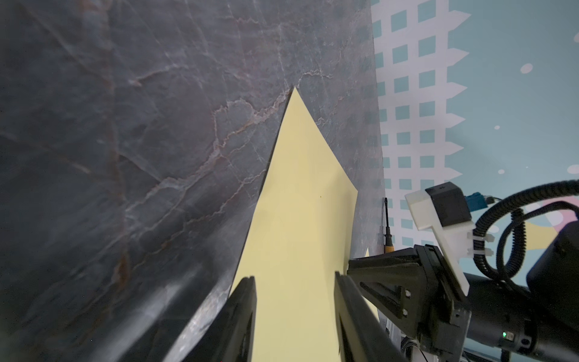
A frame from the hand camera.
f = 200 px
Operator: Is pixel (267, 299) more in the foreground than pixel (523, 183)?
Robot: Yes.
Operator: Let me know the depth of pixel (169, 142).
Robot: 8.0 cm.
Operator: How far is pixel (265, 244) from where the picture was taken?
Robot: 12.8 cm.
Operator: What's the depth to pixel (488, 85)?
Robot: 39.7 cm.
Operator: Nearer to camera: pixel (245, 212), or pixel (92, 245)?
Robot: Pixel (92, 245).
